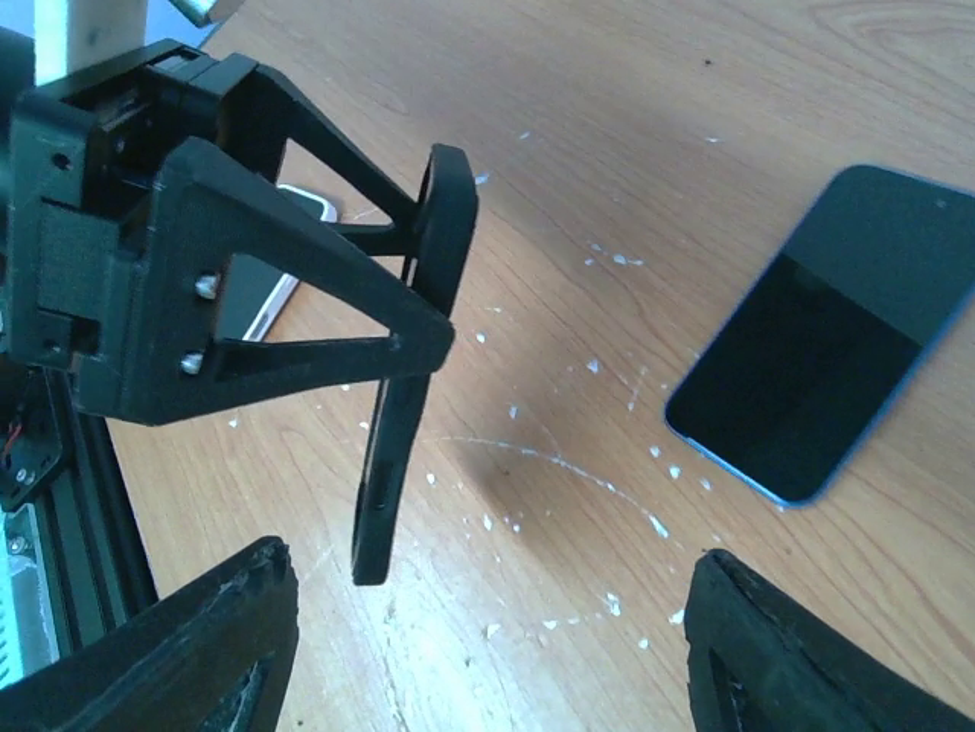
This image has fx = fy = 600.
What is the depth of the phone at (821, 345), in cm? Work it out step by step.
Physical span ≈ 14.7 cm
Edge pixels: (729, 469), (941, 186)
Apparent span = √((941 − 729)² + (469 − 186)²) = 354 px
Depth = focal length × physical span ÷ apparent span = 600 × 14.7 ÷ 354 = 24.9 cm
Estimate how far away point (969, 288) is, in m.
0.228
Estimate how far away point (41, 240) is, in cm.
12.3
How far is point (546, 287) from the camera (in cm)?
32.2
